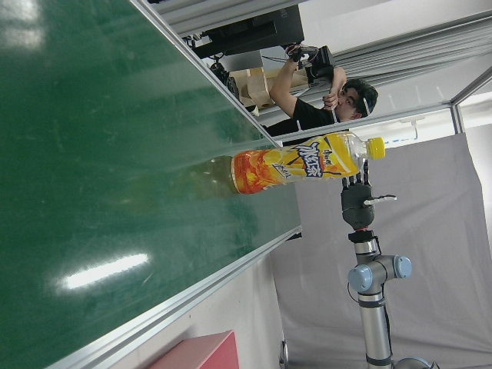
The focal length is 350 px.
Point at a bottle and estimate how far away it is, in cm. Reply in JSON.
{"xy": [337, 154], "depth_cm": 51.5}
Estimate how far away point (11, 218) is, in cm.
15.6
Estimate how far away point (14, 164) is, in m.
0.163
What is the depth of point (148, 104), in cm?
30.3
